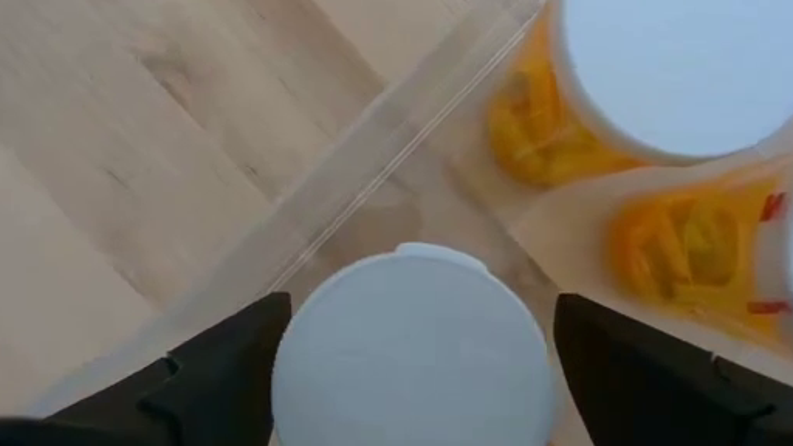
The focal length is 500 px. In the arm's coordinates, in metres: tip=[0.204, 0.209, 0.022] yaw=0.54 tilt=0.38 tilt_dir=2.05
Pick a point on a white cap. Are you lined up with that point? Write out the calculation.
White cap: at (409, 370)
Spot straight below the gripper: (428, 311)
Error right in the picture ≈ -0.007 m
Error up in the picture ≈ -0.005 m
Picture right, in the arm's axes = (cos(yaw), sin(yaw)) = (cos(0.54), sin(0.54)) = (0.858, 0.514)
Picture up, in the arm's axes = (-sin(yaw), cos(yaw)) = (-0.514, 0.858)
Move = error right × picture right + error up × picture up = -0.007 × (0.858, 0.514) + (-0.005) × (-0.514, 0.858) = (-0.003, -0.008) m
New position = tip + move = (0.204, 0.209) + (-0.003, -0.008) = (0.201, 0.201) m
Distance to move = √((-0.003)² + (-0.008)²) = 0.009 m
Lined up (within 0.02 m)? 0.009 < 0.02, so yes
